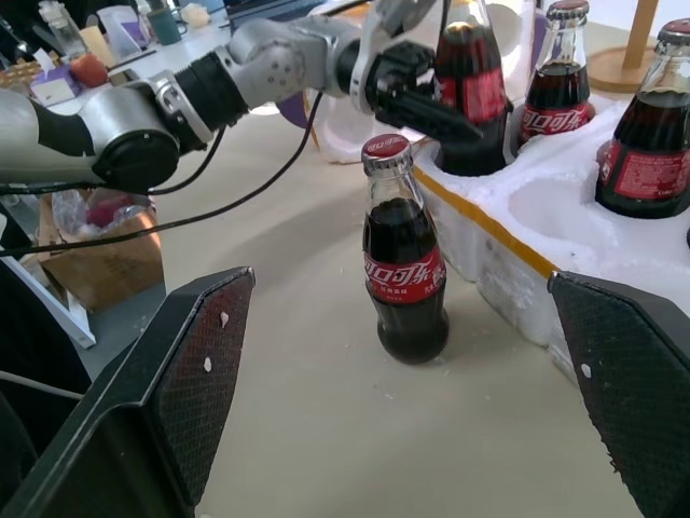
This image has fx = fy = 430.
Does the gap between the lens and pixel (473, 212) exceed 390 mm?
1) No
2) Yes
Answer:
1) No
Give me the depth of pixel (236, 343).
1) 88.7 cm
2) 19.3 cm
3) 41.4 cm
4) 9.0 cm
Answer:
4) 9.0 cm
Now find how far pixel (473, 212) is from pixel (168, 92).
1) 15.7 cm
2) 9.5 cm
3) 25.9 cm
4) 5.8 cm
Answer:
3) 25.9 cm
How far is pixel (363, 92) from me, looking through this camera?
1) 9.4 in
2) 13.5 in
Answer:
2) 13.5 in
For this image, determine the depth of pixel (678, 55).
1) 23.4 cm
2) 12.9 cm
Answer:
1) 23.4 cm
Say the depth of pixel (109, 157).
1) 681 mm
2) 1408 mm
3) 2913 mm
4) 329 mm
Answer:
4) 329 mm
